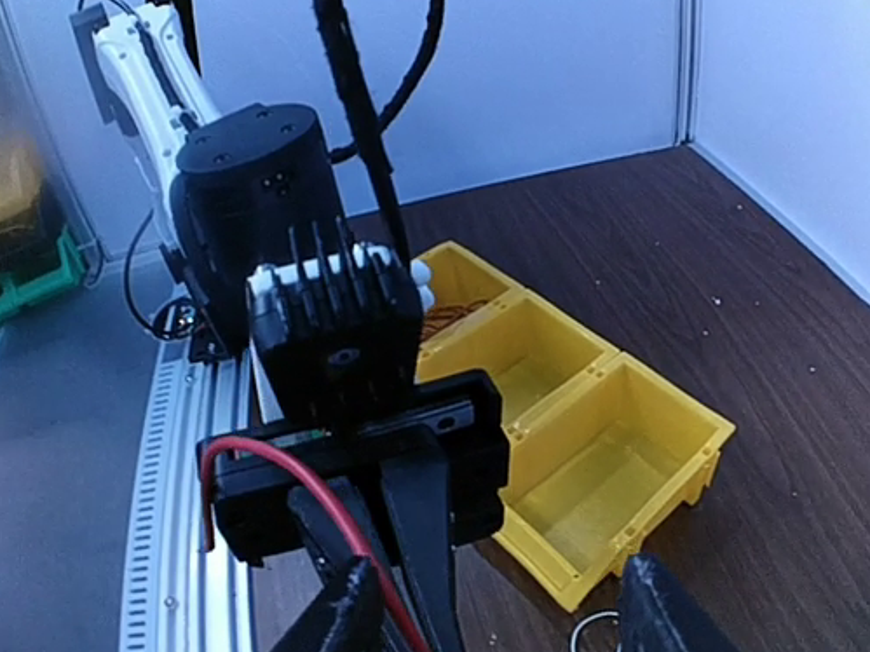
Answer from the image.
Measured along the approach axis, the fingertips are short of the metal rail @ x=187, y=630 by 0.165 m.
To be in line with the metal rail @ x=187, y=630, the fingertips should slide 0.251 m to the left.
